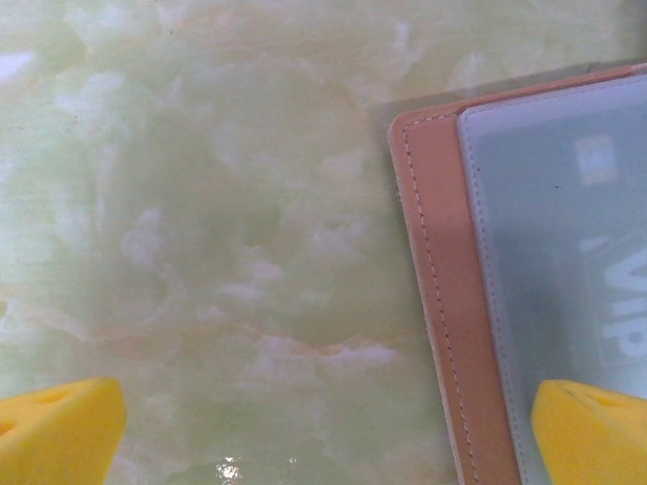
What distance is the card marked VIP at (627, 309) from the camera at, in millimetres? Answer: 95 millimetres
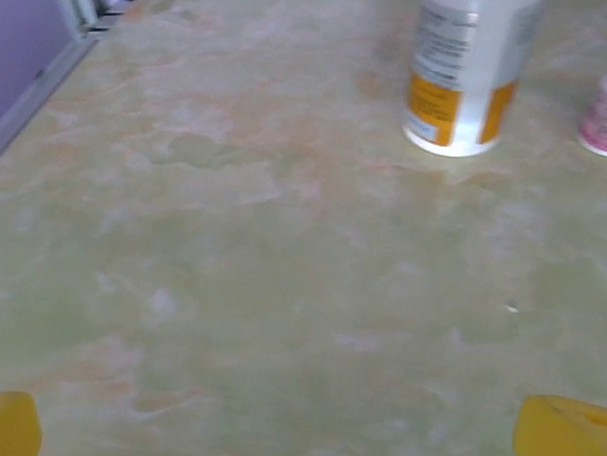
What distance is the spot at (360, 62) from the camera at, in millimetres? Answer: 315 millimetres
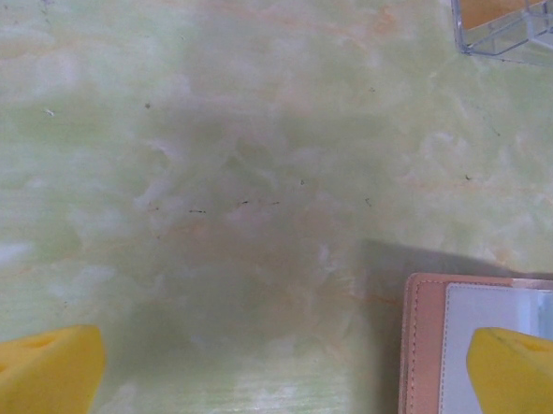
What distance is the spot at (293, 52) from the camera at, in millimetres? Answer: 146 millimetres
